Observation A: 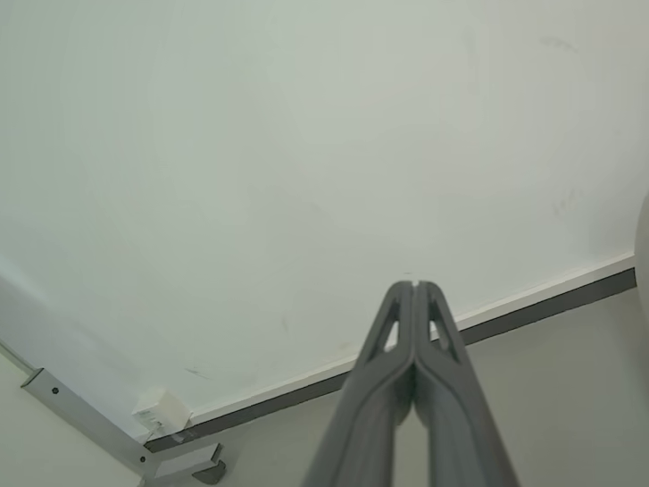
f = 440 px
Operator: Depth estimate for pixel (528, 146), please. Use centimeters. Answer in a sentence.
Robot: By my estimate, pixel (528, 146) is 59.9 centimeters from the camera.
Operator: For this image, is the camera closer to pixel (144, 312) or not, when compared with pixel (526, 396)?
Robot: No
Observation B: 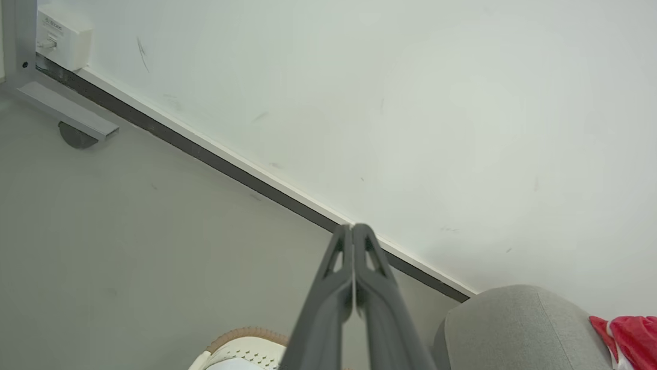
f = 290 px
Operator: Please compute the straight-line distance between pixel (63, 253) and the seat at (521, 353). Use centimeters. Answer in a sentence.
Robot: Measured in 3D, the distance from pixel (63, 253) to the seat at (521, 353) is 79.1 centimeters.
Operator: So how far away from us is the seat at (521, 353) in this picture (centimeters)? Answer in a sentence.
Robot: The depth of the seat at (521, 353) is 46.9 centimeters.
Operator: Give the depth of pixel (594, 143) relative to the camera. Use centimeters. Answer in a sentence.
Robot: In this image, the depth of pixel (594, 143) is roughly 60.3 centimeters.
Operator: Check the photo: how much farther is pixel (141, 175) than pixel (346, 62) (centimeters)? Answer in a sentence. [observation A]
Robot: Depth-wise, pixel (141, 175) exceeds pixel (346, 62) by 17.6 centimeters.
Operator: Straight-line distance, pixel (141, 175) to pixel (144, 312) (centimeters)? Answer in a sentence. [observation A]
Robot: From pixel (141, 175) to pixel (144, 312) it is 30.3 centimeters.
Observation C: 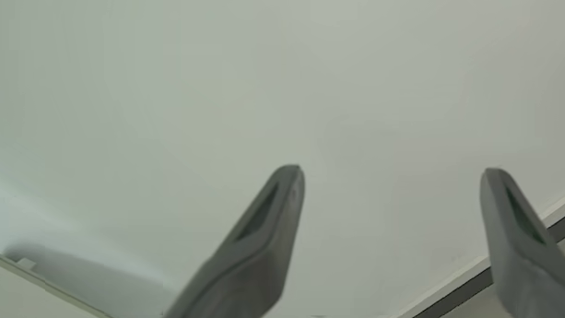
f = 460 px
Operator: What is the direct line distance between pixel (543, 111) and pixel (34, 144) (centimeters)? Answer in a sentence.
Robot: The estimated distance from pixel (34, 144) to pixel (543, 111) is 87.2 centimeters.
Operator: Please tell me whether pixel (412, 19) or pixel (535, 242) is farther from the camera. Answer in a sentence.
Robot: Looking at pixel (412, 19) and pixel (535, 242), the one further back is pixel (412, 19).
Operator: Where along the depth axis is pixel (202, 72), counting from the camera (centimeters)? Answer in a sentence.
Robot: The distance between the camera and pixel (202, 72) comes out to 73.5 centimeters.
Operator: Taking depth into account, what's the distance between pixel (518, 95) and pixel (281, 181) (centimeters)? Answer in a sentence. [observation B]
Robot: From pixel (518, 95) to pixel (281, 181) it is 56.5 centimeters.
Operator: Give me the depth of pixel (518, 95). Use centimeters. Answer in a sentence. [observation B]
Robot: From where the picture was taken, pixel (518, 95) is about 57.9 centimeters away.
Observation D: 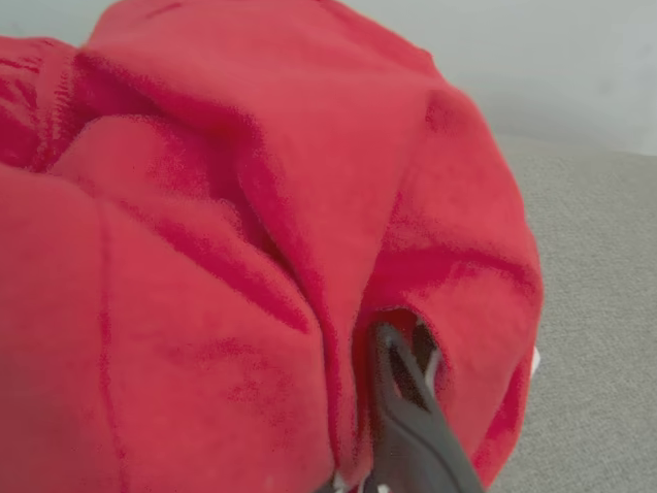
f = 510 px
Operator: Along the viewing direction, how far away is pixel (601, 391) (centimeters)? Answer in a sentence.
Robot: The depth of pixel (601, 391) is 24.2 centimeters.
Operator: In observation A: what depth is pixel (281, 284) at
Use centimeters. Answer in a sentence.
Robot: The camera sees pixel (281, 284) at a depth of 84.0 centimeters.
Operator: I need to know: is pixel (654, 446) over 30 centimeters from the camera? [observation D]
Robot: No
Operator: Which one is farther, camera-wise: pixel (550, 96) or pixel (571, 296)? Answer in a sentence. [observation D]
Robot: Of pixel (550, 96) and pixel (571, 296), the one farther from the camera is pixel (550, 96).
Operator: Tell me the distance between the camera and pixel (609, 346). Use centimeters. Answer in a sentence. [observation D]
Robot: From the lens, pixel (609, 346) is about 26.3 centimeters away.
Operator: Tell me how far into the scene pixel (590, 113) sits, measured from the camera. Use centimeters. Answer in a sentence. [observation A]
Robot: The depth of pixel (590, 113) is 55.4 centimeters.
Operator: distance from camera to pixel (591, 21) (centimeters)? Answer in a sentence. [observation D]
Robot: Along the camera's viewing axis, pixel (591, 21) is 52.3 centimeters out.
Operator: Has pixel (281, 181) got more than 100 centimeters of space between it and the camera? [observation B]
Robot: No
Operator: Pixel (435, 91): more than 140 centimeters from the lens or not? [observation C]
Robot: No
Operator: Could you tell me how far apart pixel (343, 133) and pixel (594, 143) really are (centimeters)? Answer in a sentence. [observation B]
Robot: Pixel (594, 143) lies at a distance from pixel (343, 133) of about 55.8 centimeters.
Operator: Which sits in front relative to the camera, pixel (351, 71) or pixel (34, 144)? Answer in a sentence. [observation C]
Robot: Comparing pixel (351, 71) and pixel (34, 144), the smaller distance from the camera belongs to pixel (351, 71).
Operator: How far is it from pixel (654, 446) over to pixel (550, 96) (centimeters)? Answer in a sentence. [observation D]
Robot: Pixel (550, 96) lies at a distance from pixel (654, 446) of about 45.7 centimeters.
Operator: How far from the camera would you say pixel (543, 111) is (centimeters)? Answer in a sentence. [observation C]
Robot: The camera is separated from pixel (543, 111) by 59.5 centimeters.
